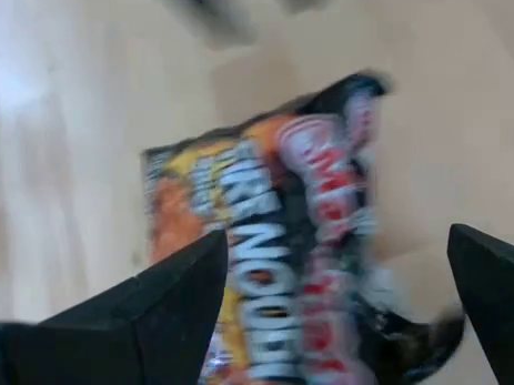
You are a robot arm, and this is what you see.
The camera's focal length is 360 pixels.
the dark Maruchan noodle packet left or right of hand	left
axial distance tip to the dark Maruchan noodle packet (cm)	1.1
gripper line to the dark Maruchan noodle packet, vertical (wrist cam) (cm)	1.8 up
